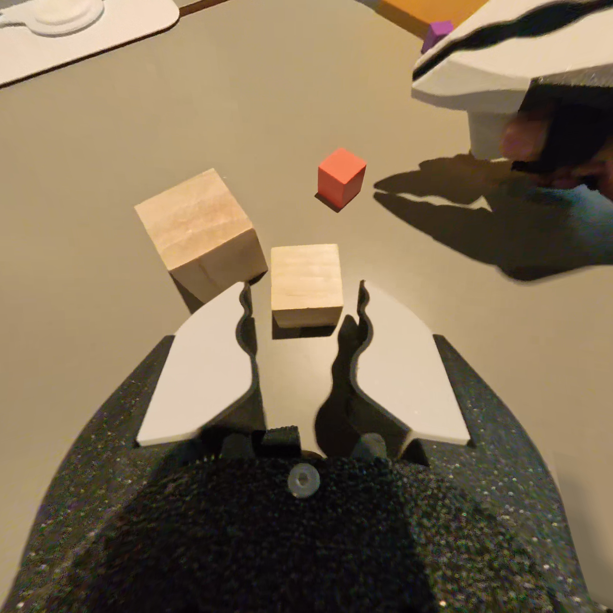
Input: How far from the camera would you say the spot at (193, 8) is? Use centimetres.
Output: 30.4
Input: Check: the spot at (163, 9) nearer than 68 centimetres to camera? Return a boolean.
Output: True
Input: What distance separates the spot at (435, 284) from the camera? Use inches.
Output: 7.0
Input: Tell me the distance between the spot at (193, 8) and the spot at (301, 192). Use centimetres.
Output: 30.6
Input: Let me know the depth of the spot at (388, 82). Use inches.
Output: 9.8
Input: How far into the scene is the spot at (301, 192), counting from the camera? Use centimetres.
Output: 20.8
